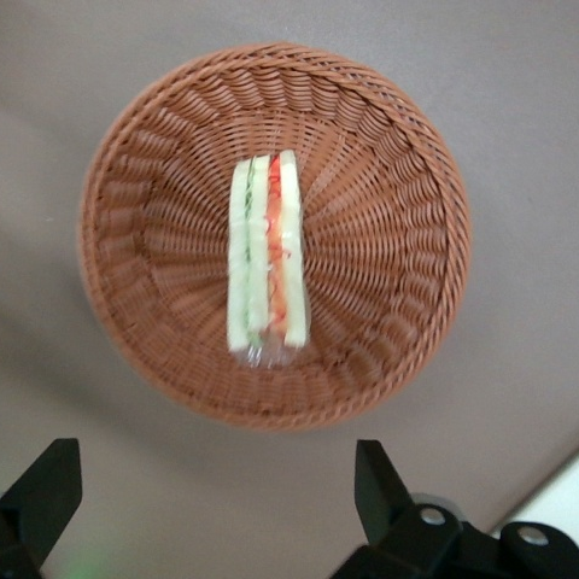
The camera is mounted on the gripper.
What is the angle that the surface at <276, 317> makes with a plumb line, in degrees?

~52 degrees

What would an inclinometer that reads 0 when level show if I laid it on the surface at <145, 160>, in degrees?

~54 degrees

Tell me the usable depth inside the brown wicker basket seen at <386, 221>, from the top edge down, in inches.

~1.8 inches

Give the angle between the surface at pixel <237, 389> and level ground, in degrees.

~51 degrees

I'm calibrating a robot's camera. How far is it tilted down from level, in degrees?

~72 degrees

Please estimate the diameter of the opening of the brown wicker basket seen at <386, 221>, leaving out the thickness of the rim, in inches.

~10.9 inches

